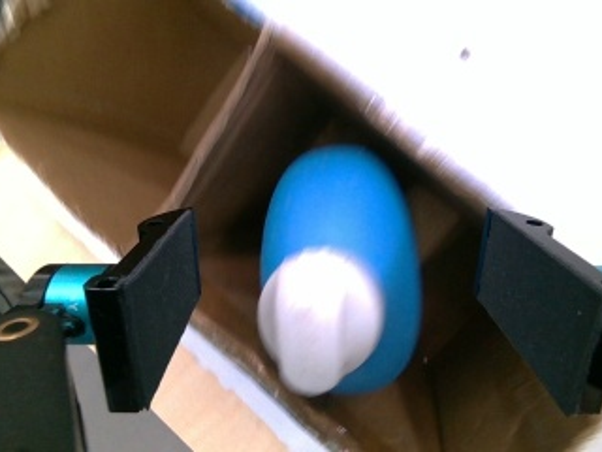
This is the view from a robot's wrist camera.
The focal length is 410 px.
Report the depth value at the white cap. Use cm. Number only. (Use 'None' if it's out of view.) 10.1
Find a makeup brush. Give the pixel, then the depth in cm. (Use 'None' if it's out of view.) None
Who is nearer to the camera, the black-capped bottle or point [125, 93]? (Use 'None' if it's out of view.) None
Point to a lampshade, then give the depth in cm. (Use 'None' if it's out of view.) None
